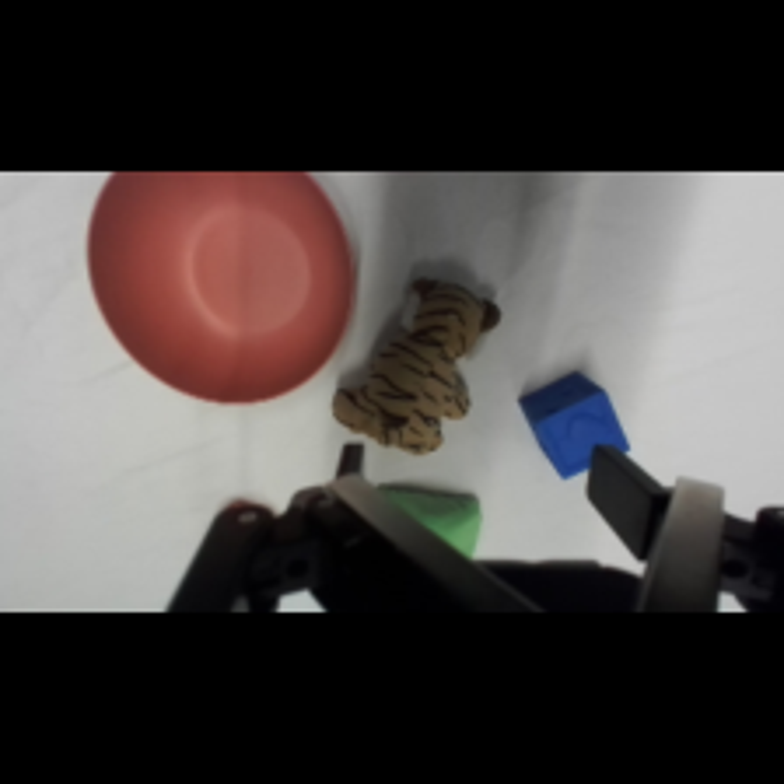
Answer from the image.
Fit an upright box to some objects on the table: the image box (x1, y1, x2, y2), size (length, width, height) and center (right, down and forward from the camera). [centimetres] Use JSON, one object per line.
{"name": "tiger plush toy", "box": [332, 280, 500, 455], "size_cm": [13.2, 9.2, 8.8], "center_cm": [2.9, -1.2, 31.4]}
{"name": "blue cube", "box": [522, 374, 630, 480], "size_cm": [6.3, 5.9, 5.3], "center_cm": [14.2, 2.3, 34.4]}
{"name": "red bowl", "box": [91, 172, 354, 402], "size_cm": [16.3, 15.6, 5.6], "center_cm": [-11.3, -7.7, 31.0]}

